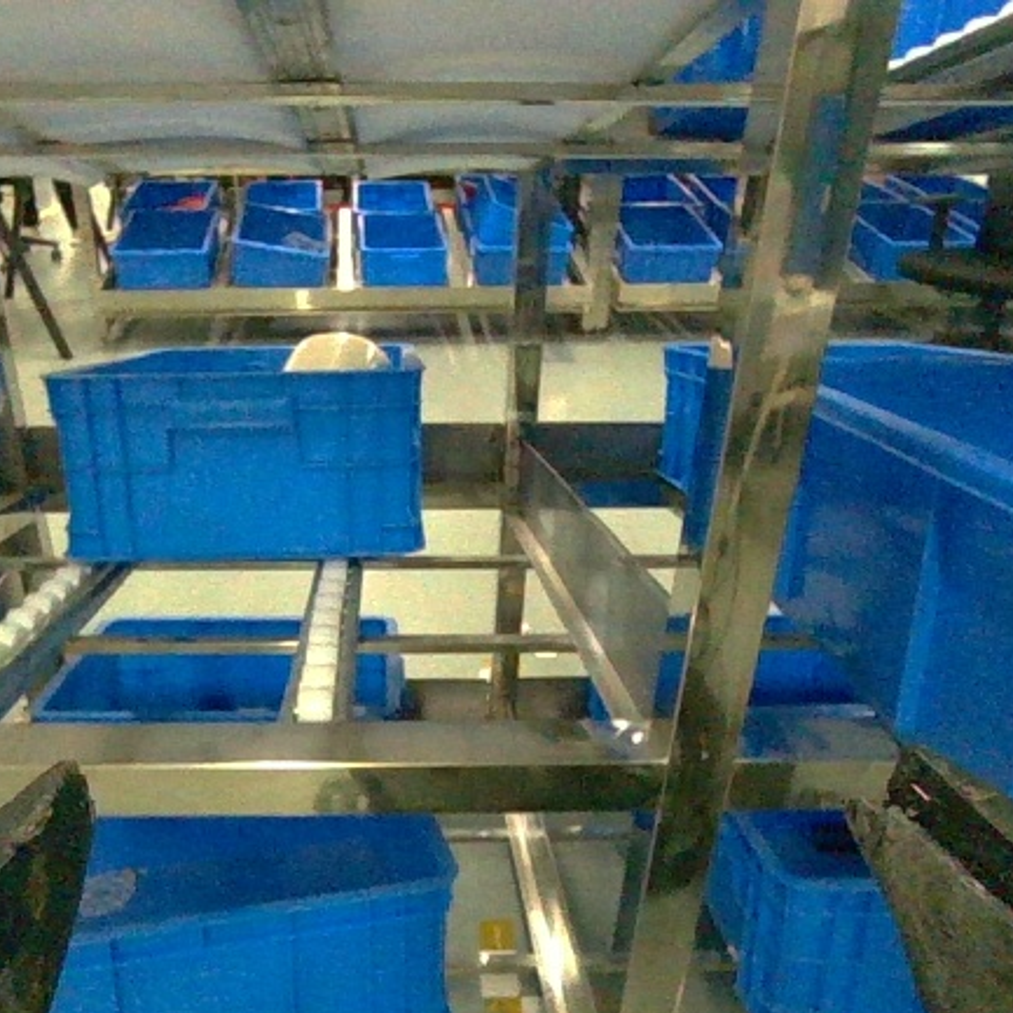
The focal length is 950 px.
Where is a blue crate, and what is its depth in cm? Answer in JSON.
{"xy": [202, 455], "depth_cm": 79.3}
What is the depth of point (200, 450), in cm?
79.1
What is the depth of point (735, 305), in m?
0.418
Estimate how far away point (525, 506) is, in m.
1.138
